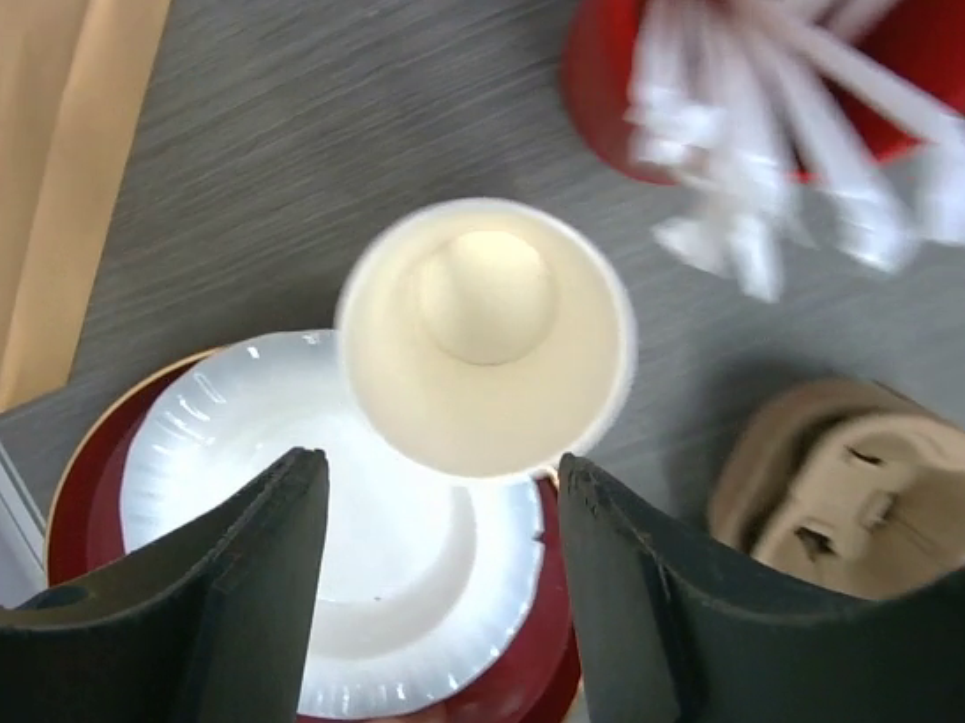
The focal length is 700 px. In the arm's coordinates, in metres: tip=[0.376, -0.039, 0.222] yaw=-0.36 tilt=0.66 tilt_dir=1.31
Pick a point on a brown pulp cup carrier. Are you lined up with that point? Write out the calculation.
Brown pulp cup carrier: at (856, 492)
Going straight down, the gripper lands at: (470, 343)
Gap right in the image ~ 0.180 m
Gap up in the image ~ -0.072 m
Image right, in the arm's axes = (cos(yaw), sin(yaw)) = (cos(-0.36), sin(-0.36)) = (0.936, -0.352)
Image up, in the arm's axes = (-sin(yaw), cos(yaw)) = (0.352, 0.936)
Move = gap right * image right + gap up * image up = 0.180 * (0.936, -0.352) + (-0.072) * (0.352, 0.936) = (0.143, -0.131) m
New position = tip + move = (0.376, -0.039) + (0.143, -0.131) = (0.519, -0.170) m
Length of the move = sqrt(0.143**2 + (-0.131)**2) = 0.194 m
Lined up (within 0.02 m)? 0.194 >= 0.02, so no
